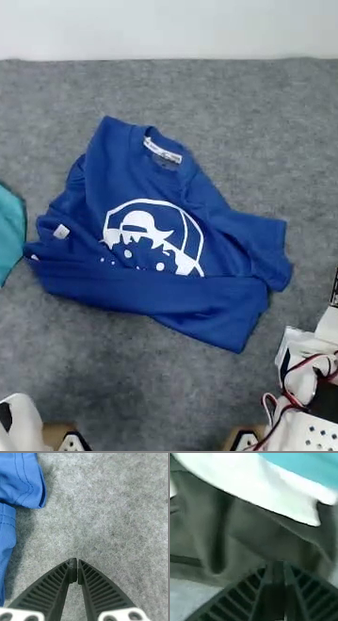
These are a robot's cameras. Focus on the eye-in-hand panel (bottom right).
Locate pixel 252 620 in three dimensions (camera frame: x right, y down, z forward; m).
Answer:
(0.000, 0.022, 0.106)

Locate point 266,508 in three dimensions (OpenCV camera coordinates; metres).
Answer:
(0.008, -0.018, 0.251)

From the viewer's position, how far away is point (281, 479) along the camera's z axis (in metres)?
0.253

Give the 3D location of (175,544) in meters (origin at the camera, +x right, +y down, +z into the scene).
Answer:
(-0.058, 0.005, 0.306)

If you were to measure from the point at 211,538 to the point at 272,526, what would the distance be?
1.60 inches

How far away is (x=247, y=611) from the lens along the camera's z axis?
110 mm

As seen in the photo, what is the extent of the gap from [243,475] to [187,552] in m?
0.087

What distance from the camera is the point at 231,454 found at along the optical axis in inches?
9.87

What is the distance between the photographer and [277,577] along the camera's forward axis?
12.6 cm

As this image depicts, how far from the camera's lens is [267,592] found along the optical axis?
122mm

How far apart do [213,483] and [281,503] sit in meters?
0.045

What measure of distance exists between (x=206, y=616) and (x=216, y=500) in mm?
167

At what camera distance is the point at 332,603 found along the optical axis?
0.357ft

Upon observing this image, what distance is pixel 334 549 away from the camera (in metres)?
0.280

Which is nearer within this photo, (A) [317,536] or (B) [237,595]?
(B) [237,595]

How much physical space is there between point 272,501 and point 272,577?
0.430ft

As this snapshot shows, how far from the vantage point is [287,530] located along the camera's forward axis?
0.267 m

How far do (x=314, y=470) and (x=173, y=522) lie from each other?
0.376ft

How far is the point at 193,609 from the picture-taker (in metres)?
0.315
